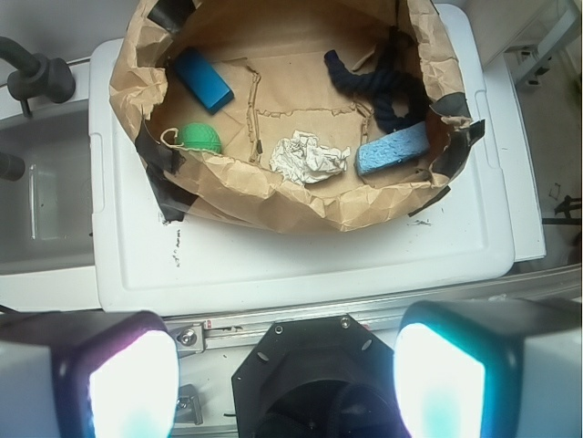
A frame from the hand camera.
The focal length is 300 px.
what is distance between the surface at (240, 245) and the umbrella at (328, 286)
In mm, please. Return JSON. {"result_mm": null}
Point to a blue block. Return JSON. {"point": [203, 79]}
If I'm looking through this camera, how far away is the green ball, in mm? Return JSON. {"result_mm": 272}
